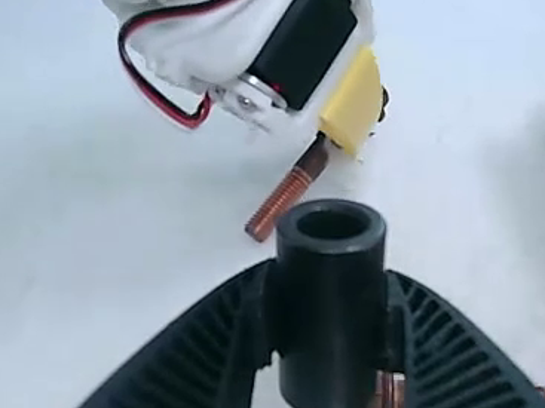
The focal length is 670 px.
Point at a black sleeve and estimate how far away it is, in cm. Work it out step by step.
Position in the image: (333, 300)
Edge pixels: (281, 308), (387, 309)
Apparent span = sqrt((387 - 281)**2 + (309 - 308)**2) = 106 px
Physical span ~ 1.9 cm
Depth = focal length * physical span / apparent span = 670 * 1.9 / 106 = 12.0 cm
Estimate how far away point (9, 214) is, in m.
0.27
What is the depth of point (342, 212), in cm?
12.6
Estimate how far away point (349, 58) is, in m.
0.20
